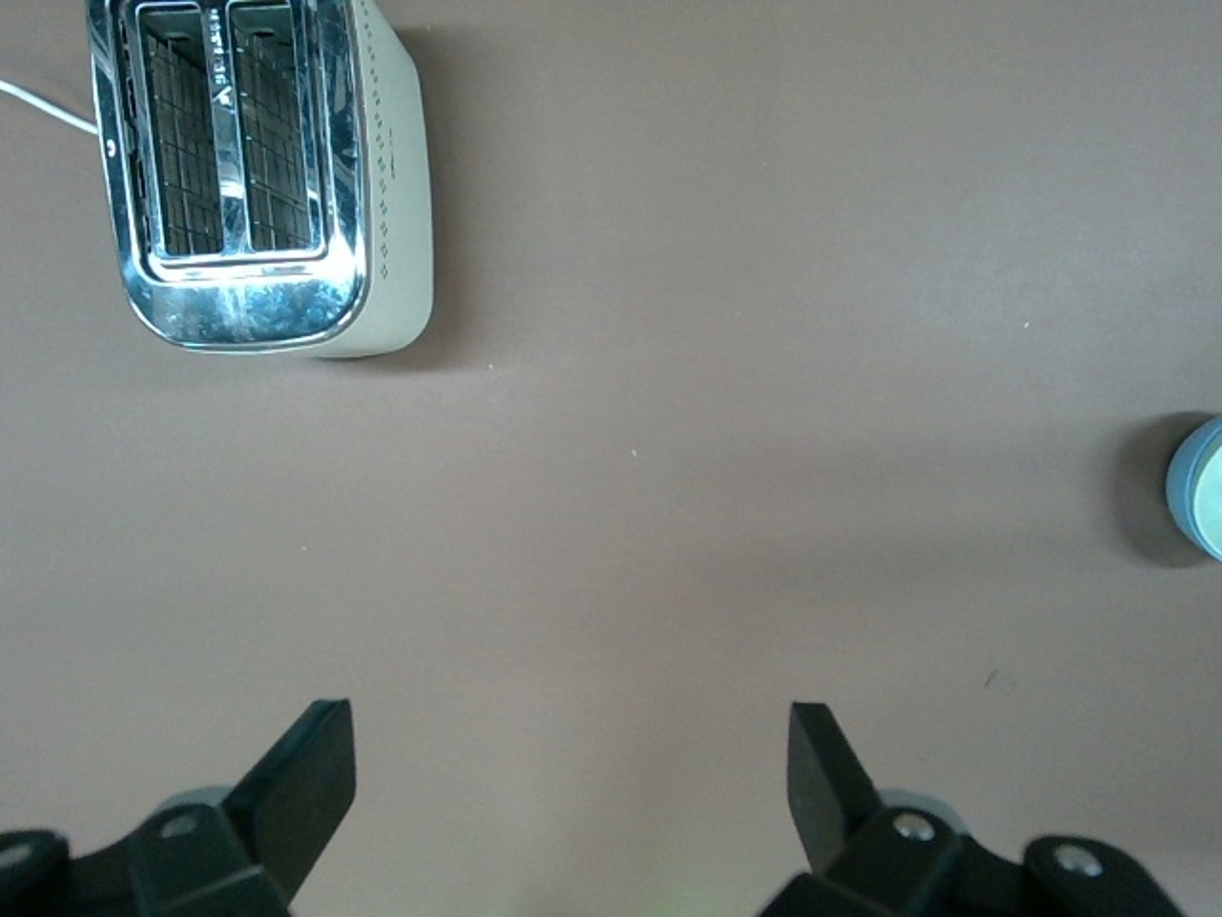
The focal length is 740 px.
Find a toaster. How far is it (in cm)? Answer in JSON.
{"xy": [260, 123], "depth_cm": 45.4}
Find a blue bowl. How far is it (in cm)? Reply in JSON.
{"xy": [1194, 476], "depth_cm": 57.0}
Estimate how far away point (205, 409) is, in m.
0.62
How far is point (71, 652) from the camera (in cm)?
64.9
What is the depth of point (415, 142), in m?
0.54
